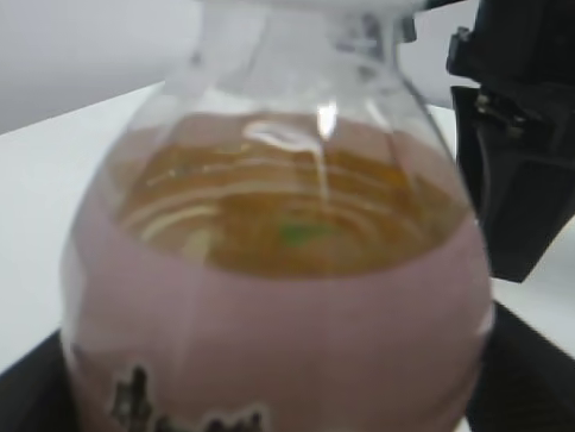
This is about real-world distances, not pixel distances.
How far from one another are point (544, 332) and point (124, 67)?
53.8 cm

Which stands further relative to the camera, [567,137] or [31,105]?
[31,105]

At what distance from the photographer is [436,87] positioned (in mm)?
651

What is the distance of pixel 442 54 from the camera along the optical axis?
2.071ft

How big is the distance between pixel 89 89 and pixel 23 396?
615mm

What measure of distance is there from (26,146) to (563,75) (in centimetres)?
39.3

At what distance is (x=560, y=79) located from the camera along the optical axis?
0.635ft

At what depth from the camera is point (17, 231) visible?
1.150 ft

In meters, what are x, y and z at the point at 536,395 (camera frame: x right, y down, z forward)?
(0.038, 0.027, 0.092)

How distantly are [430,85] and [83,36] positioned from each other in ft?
1.265

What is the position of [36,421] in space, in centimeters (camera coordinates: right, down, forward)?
(-3.5, 2.8, 8.4)

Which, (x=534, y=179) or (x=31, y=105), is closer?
(x=534, y=179)

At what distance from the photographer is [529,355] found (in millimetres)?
96

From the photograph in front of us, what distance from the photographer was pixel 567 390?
0.284 ft

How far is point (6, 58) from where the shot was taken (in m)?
0.554

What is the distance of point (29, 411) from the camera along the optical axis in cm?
8.2

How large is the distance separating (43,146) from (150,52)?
0.287m

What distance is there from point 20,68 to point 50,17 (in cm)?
6.0

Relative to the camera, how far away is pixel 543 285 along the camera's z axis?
360 mm

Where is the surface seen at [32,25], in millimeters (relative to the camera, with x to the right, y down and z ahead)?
(-251, -187, 563)
